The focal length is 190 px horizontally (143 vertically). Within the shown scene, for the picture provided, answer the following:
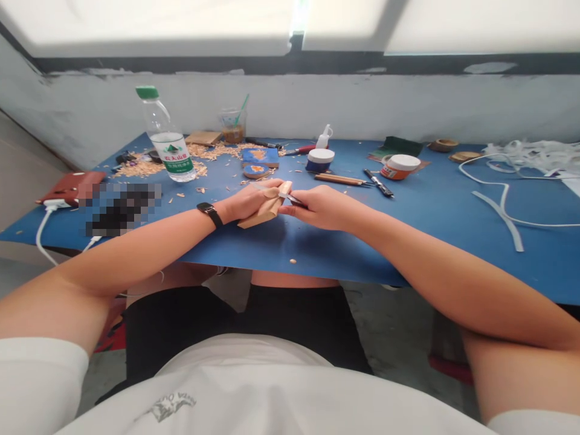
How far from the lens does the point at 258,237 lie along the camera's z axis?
13.08 inches

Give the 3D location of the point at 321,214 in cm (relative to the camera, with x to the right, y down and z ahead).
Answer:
(4.3, -0.6, 28.1)

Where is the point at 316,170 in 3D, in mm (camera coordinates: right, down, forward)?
(64, -159, 504)

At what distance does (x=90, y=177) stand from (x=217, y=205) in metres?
0.379

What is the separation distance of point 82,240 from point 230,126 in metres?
0.550

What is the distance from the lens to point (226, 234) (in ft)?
1.057

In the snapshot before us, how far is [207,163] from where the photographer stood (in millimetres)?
505

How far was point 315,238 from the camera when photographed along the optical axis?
0.351m

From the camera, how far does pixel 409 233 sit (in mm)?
274

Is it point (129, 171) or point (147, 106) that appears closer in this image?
point (147, 106)

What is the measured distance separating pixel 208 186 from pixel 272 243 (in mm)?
249

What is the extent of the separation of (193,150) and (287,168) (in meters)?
0.309

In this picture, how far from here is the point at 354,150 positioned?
0.637m

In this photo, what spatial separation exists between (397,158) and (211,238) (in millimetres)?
497

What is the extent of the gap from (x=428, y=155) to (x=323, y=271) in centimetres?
60.8

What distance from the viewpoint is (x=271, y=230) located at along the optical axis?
1.142ft

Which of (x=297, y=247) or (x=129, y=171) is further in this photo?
(x=129, y=171)

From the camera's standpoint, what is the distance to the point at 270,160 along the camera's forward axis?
507 millimetres

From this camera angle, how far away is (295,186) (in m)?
0.452

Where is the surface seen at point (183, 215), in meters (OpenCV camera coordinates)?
(-0.165, -0.005, 0.267)
